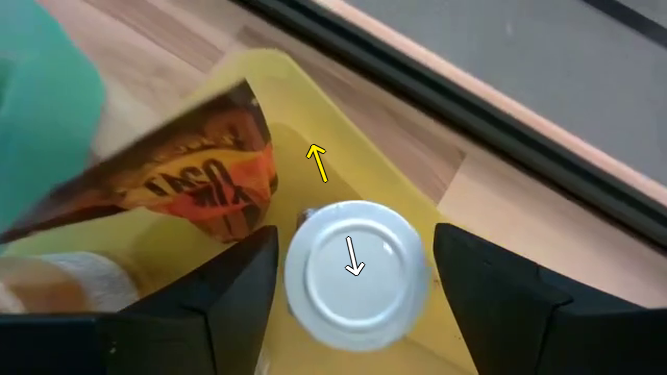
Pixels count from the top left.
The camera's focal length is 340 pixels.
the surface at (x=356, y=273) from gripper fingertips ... 0.4 inches
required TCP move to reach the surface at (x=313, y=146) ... 0.9 inches to the left / 0.1 inches up / 4.7 inches forward
